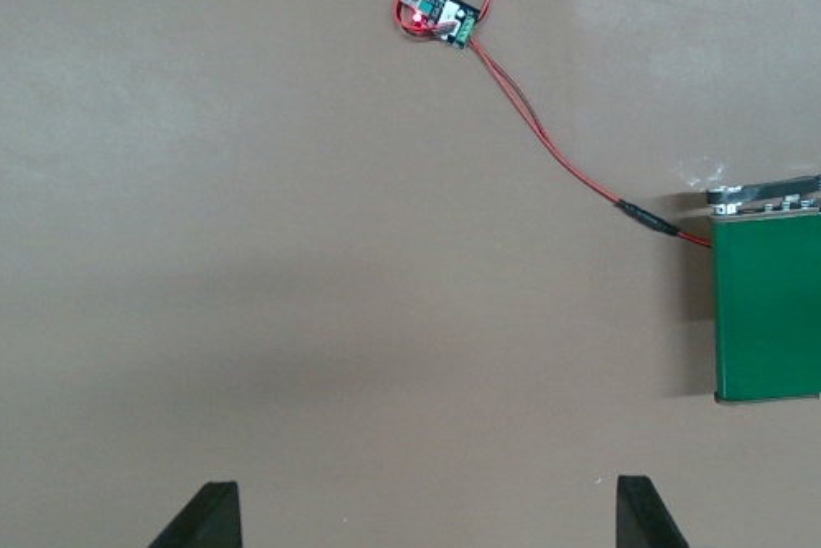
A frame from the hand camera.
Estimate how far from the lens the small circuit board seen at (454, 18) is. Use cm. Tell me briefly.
Depth: 52.7 cm.
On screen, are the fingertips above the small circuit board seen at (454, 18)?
No.
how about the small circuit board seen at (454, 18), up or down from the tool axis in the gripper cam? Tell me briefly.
Shift up.
